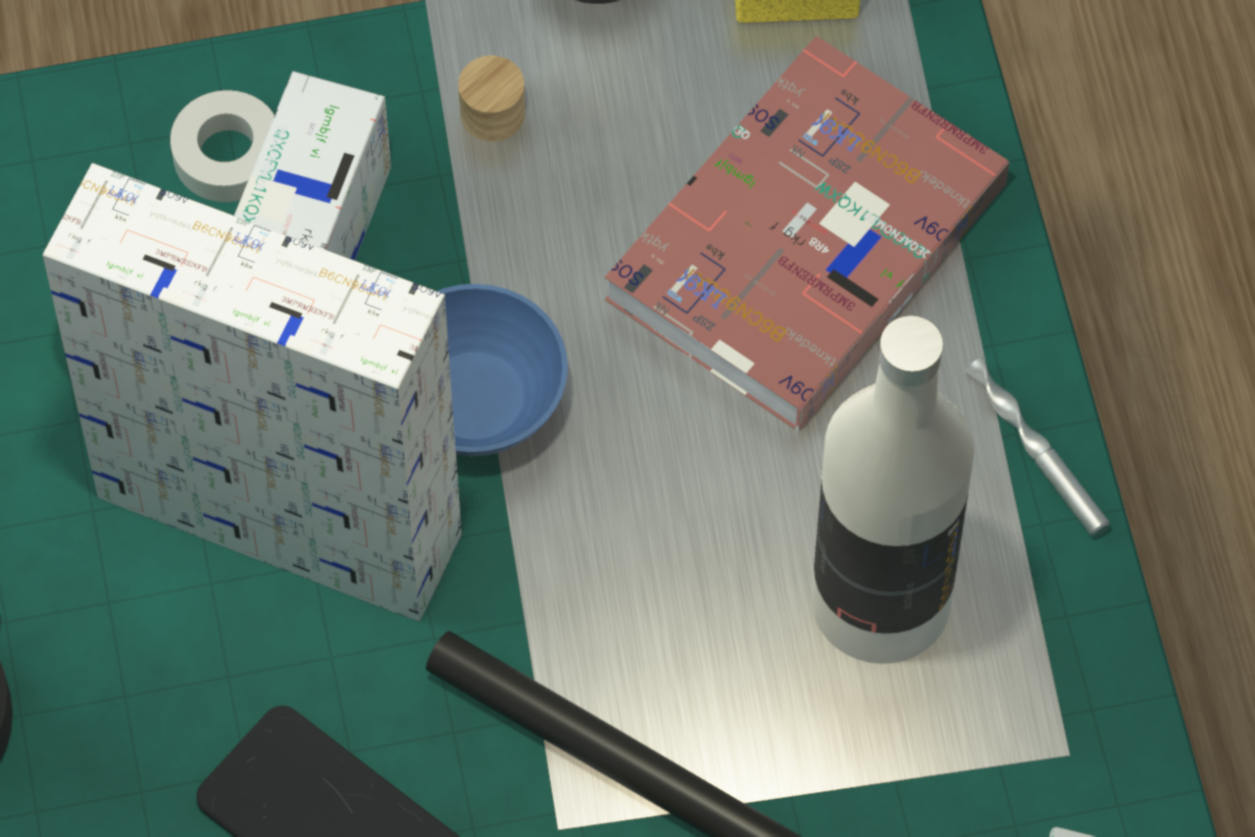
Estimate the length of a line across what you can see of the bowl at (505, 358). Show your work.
Physical size ≈ 8.9 cm
Endpoints: (497, 286), (516, 444)
Apparent size = √((516 - 497)² + (444 - 286)²) = 159 px
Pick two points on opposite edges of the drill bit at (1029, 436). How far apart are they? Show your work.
Physical size ≈ 12.4 cm
Endpoints: (973, 363), (1103, 533)
Apparent size = √((1103 - 973)² + (533 - 363)²) = 214 px
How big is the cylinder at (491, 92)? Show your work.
Physical size ≈ 4.8 cm
Endpoints: (490, 56), (493, 140)
Apparent size = √((493 - 490)² + (140 - 56)²) = 84 px
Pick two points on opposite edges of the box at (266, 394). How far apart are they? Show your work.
Physical size ≈ 23.3 cm
Endpoints: (56, 313), (456, 467)
Apparent size = √((456 - 56)² + (467 - 313)²) = 429 px
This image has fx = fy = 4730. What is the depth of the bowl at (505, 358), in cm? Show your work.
Distance from the camera = focal length · physical size / apparent size = 4730 · 8.9 / 159 = 264.8 cm
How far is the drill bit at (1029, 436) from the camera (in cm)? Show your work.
Distance from the camera = focal length · physical size / apparent size = 4730 · 12.4 / 214 = 274.1 cm
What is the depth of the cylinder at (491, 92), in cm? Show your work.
Distance from the camera = focal length · physical size / apparent size = 4730 · 4.8 / 84 = 270.3 cm
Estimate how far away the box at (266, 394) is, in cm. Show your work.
Distance from the camera = focal length · physical size / apparent size = 4730 · 23.3 / 429 = 256.9 cm
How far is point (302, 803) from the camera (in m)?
2.506
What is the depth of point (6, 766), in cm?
252.4
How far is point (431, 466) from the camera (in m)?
2.449
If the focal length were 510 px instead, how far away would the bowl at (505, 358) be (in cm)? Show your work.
Distance from the camera = focal length · physical size / apparent size = 510 · 8.9 / 159 = 28.5 cm
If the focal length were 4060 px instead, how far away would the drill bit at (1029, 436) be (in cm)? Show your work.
Distance from the camera = focal length · physical size / apparent size = 4060 · 12.4 / 214 = 235.3 cm
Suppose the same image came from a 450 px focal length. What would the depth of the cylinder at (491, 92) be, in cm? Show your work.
Distance from the camera = focal length · physical size / apparent size = 450 · 4.8 / 84 = 25.7 cm
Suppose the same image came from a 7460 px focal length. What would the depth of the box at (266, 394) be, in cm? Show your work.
Distance from the camera = focal length · physical size / apparent size = 7460 · 23.3 / 429 = 405.2 cm
